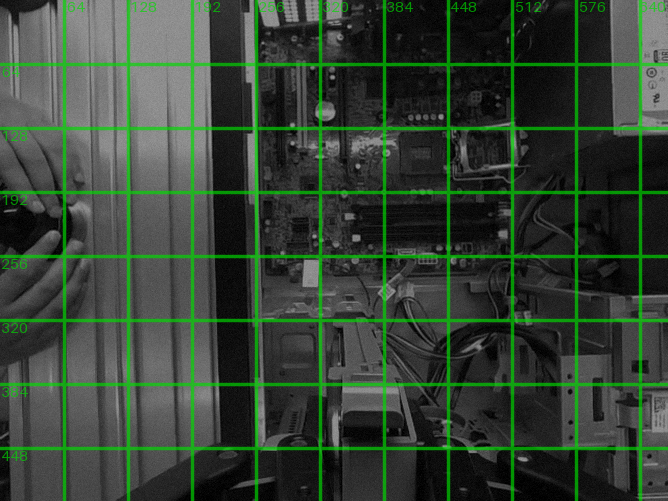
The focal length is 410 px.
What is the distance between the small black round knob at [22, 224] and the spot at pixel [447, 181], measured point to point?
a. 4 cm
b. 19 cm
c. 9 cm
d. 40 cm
d
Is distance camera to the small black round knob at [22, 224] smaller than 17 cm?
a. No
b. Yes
a
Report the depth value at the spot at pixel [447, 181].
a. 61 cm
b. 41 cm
b
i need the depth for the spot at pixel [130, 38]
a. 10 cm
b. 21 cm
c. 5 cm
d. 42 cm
d
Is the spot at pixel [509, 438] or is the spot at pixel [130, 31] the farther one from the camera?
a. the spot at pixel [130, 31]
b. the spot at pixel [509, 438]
a
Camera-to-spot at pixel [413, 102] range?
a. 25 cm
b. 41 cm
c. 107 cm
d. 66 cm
b
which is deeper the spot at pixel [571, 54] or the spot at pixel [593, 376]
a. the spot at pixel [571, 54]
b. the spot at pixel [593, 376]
a
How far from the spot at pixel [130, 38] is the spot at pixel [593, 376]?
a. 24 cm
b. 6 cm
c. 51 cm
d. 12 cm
c
